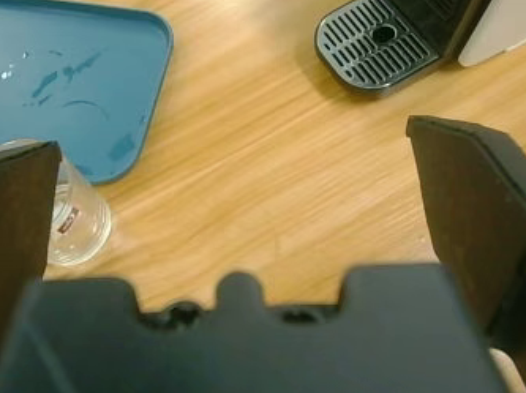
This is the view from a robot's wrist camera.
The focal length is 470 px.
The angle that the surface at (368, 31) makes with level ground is 1°.
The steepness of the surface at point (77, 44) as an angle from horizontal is 1°.
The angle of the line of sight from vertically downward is 19°.
